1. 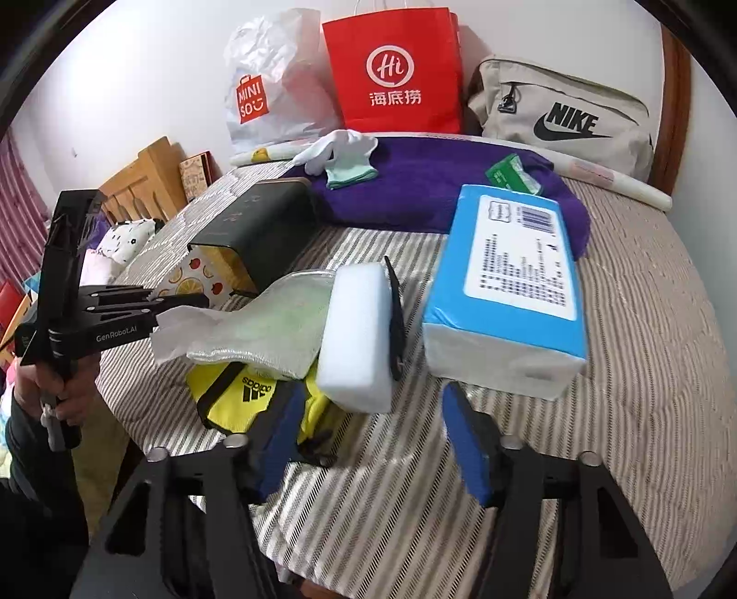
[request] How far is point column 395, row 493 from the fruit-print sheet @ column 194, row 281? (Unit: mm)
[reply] Approx. 230mm.
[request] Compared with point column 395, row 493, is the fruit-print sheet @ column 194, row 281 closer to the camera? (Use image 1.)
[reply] No.
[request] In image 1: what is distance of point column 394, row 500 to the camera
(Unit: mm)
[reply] Approx. 135mm.
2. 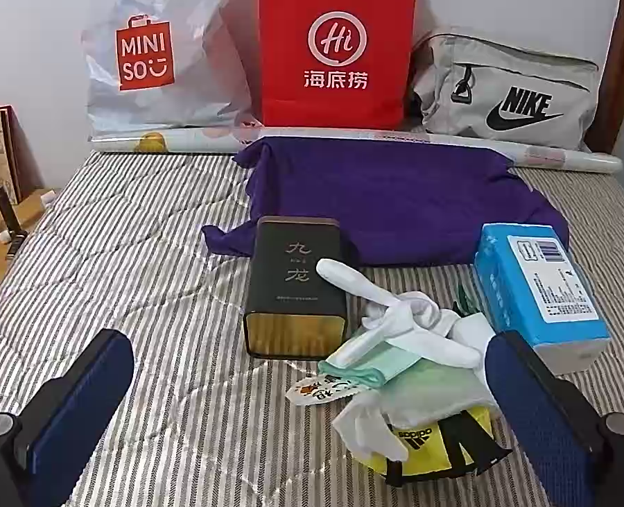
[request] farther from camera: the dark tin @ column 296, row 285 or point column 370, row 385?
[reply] The dark tin @ column 296, row 285.
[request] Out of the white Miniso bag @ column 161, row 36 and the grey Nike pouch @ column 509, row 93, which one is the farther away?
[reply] The grey Nike pouch.
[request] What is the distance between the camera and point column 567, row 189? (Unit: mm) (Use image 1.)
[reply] Approx. 221mm.
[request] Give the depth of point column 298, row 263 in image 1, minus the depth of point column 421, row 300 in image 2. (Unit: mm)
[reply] -56mm.
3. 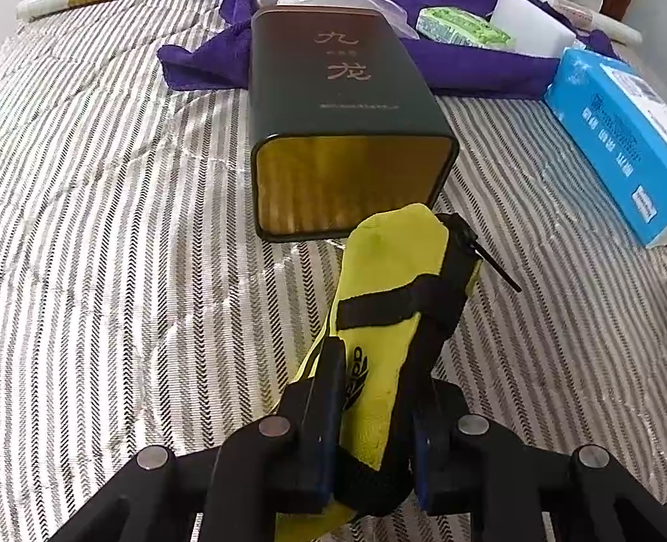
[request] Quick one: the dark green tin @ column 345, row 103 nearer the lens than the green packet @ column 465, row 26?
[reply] Yes.
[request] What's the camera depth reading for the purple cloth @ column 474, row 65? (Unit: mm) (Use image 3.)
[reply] Approx. 237mm.
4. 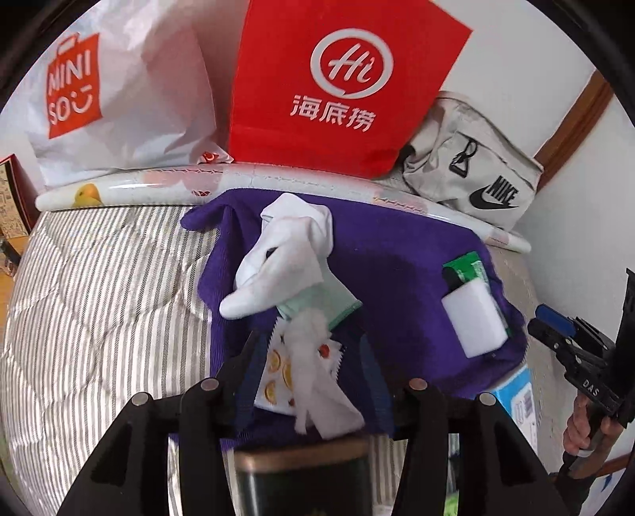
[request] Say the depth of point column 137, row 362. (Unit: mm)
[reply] Approx. 150mm.
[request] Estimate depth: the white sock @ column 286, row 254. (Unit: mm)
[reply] Approx. 154mm.
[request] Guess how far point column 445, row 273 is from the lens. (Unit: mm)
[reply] Approx. 286mm.
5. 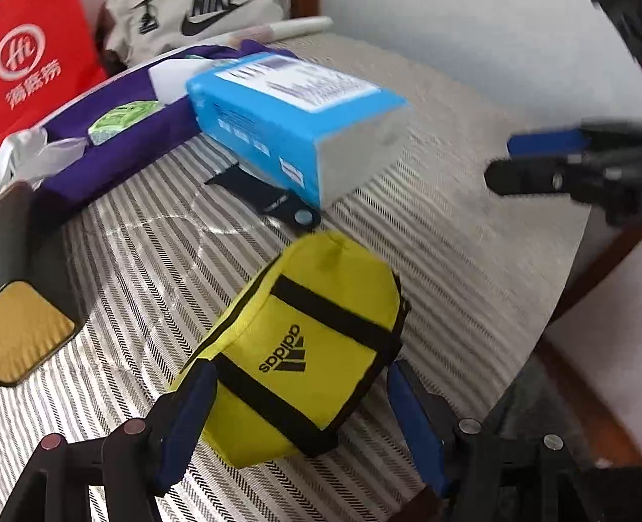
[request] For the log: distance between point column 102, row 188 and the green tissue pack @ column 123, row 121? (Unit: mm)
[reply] Approx. 70mm.
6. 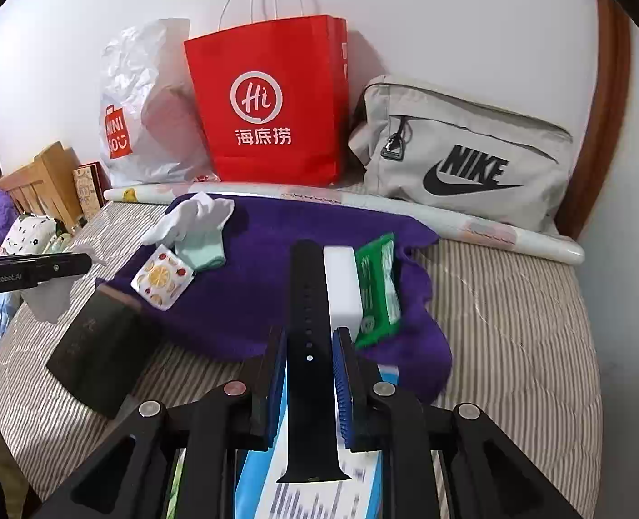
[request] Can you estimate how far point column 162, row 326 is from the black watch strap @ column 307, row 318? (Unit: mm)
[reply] Approx. 203mm.
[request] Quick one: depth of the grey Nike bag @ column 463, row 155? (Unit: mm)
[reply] Approx. 311mm.
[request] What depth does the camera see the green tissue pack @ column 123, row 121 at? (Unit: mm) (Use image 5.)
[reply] Approx. 221mm.
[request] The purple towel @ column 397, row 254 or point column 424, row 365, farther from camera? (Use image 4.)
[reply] The purple towel @ column 397, row 254.
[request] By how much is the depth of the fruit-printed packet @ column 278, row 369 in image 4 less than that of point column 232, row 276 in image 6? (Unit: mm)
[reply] 166mm.
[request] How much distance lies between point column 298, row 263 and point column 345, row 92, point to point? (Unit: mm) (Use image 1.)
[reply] Approx. 401mm.
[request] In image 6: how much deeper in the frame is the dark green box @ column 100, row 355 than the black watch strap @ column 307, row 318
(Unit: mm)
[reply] Approx. 67mm.
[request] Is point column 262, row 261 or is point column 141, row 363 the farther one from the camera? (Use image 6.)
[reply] Point column 262, row 261.
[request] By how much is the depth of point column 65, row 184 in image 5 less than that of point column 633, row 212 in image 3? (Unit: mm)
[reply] 33mm.
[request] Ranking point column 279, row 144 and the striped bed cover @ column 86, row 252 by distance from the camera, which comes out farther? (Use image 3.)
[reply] The striped bed cover @ column 86, row 252.
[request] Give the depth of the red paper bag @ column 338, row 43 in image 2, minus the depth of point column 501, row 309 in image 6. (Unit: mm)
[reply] 291mm.
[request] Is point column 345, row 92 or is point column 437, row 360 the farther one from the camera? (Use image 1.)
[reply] Point column 345, row 92.
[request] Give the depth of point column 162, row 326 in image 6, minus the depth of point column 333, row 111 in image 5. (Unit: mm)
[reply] 83mm.
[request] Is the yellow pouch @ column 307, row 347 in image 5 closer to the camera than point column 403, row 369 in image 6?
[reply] Yes.
